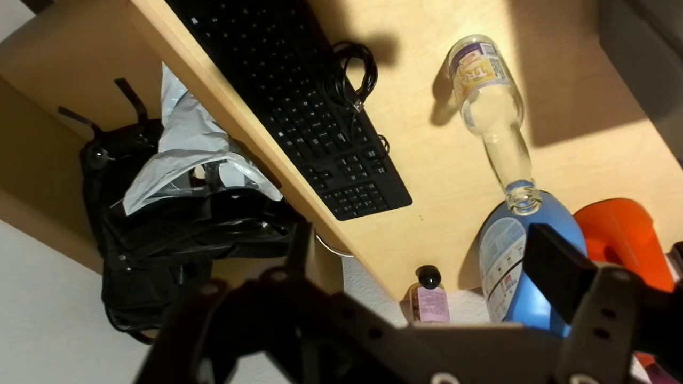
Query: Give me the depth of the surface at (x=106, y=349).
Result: 107.9 centimeters
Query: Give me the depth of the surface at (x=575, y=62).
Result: 48.3 centimeters
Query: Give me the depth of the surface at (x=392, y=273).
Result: 87.7 centimeters
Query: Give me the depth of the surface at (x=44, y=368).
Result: 94.6 centimeters
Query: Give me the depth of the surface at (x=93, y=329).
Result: 106.0 centimeters
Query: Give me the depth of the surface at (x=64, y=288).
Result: 101.6 centimeters
